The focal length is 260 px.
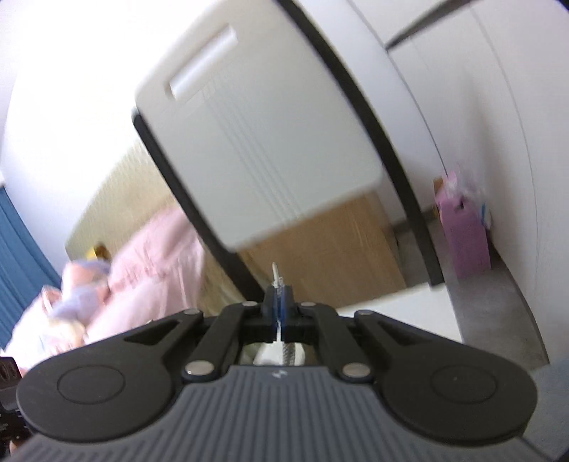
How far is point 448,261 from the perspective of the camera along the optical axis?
847 mm

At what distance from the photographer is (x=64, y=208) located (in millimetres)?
1639

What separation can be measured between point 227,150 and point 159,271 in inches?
20.64

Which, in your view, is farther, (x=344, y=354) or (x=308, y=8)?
(x=308, y=8)

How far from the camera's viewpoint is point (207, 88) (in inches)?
13.60

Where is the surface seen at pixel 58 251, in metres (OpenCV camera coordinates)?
(-2.201, 0.230, 1.994)

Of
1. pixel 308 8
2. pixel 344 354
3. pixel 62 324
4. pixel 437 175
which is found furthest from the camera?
pixel 437 175

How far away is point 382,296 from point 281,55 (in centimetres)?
77.3

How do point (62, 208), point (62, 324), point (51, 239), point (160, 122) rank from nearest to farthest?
point (160, 122) → point (62, 324) → point (62, 208) → point (51, 239)

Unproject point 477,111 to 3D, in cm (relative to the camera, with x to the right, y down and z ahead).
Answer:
(39.3, -23.1, 37.3)

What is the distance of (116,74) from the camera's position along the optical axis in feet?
3.412

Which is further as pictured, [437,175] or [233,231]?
[437,175]

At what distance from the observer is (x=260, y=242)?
81.9 centimetres

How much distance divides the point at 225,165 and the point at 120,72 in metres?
1.216

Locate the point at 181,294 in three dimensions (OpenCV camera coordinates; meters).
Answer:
(-0.273, 0.188, 0.708)

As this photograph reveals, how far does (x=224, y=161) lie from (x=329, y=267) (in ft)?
1.732

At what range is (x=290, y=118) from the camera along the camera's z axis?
0.329 m

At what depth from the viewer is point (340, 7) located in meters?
0.744

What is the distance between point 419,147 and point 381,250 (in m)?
0.539

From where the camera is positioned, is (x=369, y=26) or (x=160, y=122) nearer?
(x=160, y=122)

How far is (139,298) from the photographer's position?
655mm

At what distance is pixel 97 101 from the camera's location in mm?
1129

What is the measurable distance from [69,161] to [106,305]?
1173 mm
